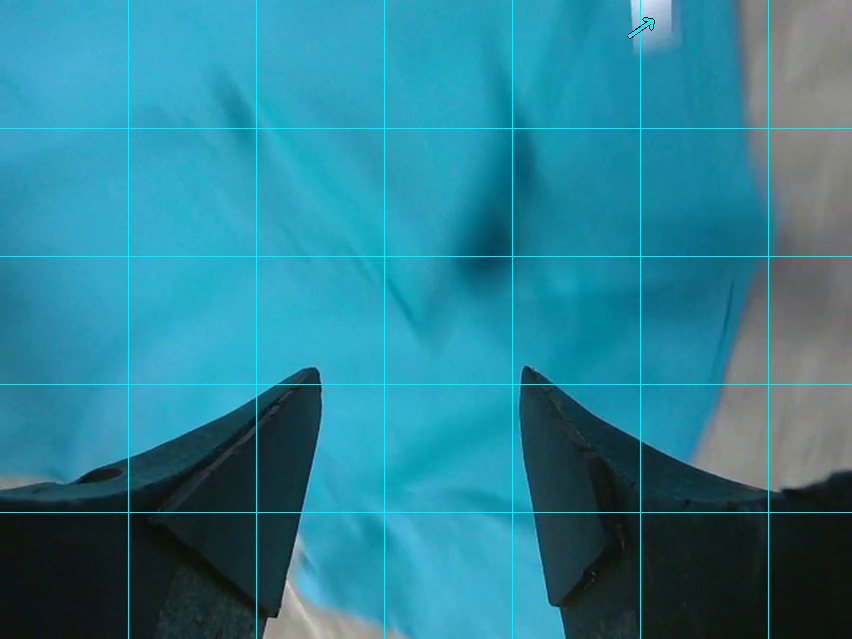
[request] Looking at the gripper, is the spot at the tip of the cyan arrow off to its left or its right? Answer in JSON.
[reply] {"result": "right"}
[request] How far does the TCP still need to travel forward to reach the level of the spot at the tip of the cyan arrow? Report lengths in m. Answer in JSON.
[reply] {"result_m": 0.086}
